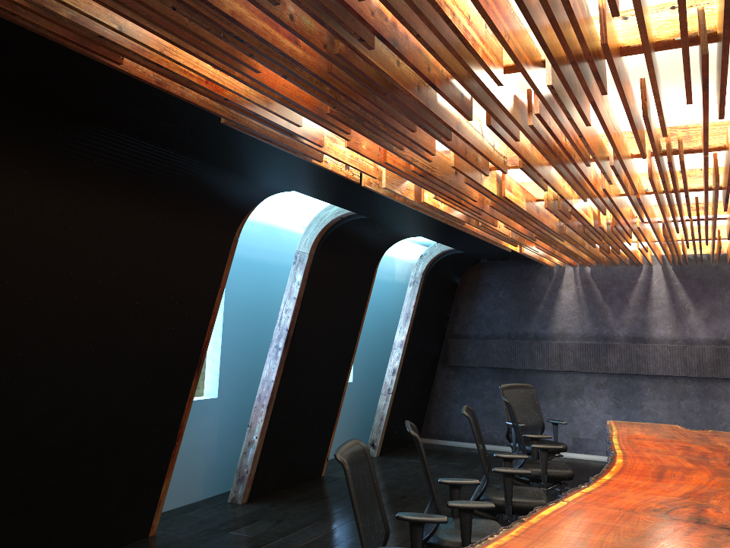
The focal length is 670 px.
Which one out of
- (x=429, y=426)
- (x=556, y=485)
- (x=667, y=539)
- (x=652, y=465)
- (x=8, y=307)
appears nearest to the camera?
(x=667, y=539)

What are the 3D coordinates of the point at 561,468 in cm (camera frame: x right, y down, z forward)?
(191, 186, 677)

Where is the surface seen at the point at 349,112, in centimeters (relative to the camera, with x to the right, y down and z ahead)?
(-8, -84, 338)

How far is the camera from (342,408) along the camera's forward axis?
34.5 ft

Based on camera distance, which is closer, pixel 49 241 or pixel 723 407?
pixel 49 241

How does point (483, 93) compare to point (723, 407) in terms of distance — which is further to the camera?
point (723, 407)

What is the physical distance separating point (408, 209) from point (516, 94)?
10.8 feet

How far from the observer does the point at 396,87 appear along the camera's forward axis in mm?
3045

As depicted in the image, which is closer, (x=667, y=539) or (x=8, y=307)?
(x=667, y=539)

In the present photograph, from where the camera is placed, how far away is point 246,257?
8.33 m

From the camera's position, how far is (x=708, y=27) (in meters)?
2.71

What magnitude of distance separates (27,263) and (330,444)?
17.8 feet

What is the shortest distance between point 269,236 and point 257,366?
64.8 inches

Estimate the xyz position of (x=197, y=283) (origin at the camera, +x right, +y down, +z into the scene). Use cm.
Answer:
(-147, 7, 589)

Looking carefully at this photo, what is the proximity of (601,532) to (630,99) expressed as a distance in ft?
7.48

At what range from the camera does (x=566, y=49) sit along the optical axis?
248cm

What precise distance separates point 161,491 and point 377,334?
5.85m

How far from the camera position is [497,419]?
11.3 meters

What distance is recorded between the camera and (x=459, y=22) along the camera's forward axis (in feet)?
7.76

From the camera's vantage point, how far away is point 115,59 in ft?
8.83

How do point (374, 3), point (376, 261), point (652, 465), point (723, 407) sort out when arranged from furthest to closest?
point (723, 407)
point (376, 261)
point (652, 465)
point (374, 3)

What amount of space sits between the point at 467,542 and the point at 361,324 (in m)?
4.77

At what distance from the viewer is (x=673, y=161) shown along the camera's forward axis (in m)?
4.48
